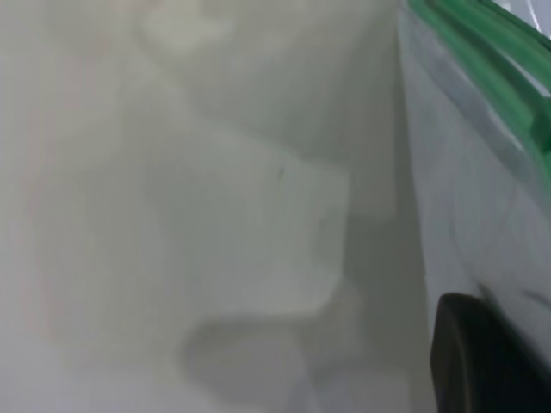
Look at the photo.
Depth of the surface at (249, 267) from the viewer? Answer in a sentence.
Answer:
The z-distance from the camera to the surface at (249, 267) is 0.246 meters.
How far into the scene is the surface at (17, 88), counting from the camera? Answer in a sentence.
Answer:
The depth of the surface at (17, 88) is 0.267 meters.
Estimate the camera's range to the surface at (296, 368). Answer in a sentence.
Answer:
From the viewpoint of this photo, the surface at (296, 368) is 0.234 meters away.
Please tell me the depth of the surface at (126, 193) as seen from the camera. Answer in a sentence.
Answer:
The surface at (126, 193) is at a depth of 0.254 meters.
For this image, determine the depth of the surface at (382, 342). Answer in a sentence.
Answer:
The estimated depth of the surface at (382, 342) from the camera is 0.238 meters.
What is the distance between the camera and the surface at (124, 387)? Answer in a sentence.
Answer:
The range from the camera to the surface at (124, 387) is 0.231 meters.
